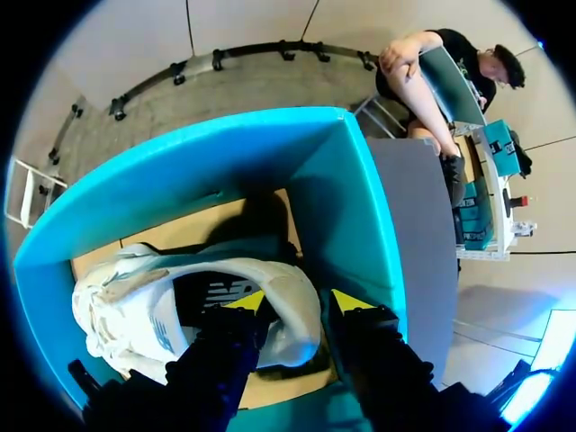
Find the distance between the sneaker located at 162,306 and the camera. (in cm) 8.0
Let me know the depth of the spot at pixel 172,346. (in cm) 7.5
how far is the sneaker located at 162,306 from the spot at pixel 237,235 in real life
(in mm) 113
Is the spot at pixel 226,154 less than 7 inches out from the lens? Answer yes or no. yes
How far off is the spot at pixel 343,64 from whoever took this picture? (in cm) 119.8
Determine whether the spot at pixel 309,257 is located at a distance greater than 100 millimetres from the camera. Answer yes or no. yes
